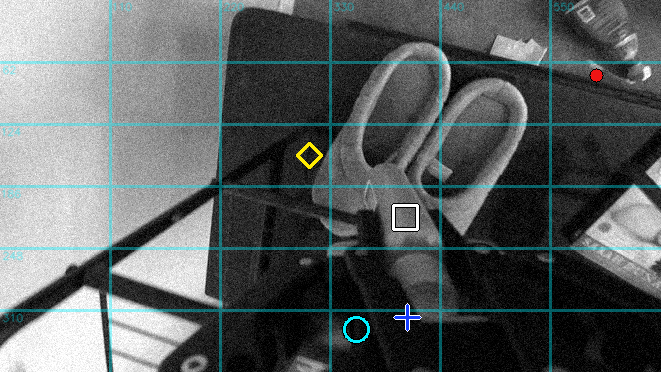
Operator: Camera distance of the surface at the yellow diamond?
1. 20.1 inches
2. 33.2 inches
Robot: 1. 20.1 inches
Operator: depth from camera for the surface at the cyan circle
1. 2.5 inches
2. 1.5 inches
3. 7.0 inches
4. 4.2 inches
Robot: 4. 4.2 inches
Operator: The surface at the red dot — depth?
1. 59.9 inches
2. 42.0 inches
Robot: 2. 42.0 inches
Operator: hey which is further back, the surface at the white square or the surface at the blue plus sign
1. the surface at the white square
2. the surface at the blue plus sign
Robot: 1. the surface at the white square
